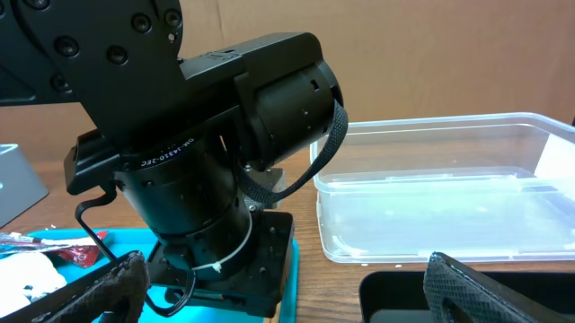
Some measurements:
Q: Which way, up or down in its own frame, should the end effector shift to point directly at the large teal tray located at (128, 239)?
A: Move the gripper down.
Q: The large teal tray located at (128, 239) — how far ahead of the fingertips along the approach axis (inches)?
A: 9.6 in forward.
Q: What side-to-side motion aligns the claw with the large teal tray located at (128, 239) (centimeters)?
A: Approximately 21.6 cm left.
